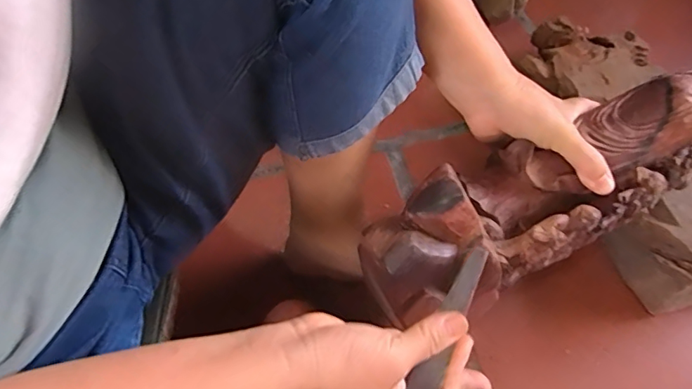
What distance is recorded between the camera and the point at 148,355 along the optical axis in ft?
0.932

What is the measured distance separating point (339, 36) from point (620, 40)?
0.491 meters

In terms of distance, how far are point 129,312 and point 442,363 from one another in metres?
0.219

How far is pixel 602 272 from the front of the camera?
1.706 feet

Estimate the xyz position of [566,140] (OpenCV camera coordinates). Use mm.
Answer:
(164, -41, 364)

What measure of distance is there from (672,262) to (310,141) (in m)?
0.341

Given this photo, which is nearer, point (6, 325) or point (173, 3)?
point (173, 3)

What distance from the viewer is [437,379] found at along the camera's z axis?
313mm

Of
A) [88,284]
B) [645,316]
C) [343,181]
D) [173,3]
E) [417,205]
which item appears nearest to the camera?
[173,3]

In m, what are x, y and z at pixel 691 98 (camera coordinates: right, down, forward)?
(0.275, -0.076, 0.383)

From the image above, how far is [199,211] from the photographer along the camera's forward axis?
0.364 meters

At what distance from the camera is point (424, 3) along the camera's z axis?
1.111 ft

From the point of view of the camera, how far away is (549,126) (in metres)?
0.363

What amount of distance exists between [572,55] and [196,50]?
492 mm

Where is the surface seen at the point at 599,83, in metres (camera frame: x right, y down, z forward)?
(0.288, -0.126, 0.553)

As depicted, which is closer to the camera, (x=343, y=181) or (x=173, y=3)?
(x=173, y=3)

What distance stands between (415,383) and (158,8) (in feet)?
0.841

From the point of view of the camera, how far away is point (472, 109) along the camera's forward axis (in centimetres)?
38.2

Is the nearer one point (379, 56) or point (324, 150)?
point (379, 56)

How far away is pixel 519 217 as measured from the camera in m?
0.388

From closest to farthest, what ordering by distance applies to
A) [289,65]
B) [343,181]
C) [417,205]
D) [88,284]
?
[289,65], [88,284], [417,205], [343,181]

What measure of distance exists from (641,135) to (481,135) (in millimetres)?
123

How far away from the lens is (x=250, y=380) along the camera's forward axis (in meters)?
0.274
